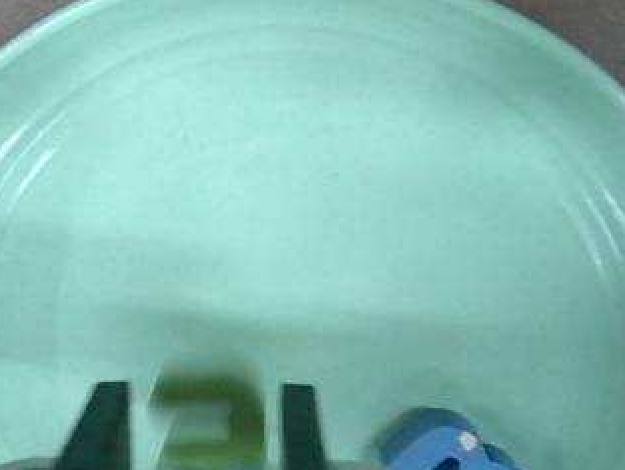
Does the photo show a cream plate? No.
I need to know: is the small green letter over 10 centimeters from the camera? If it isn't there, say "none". Yes.
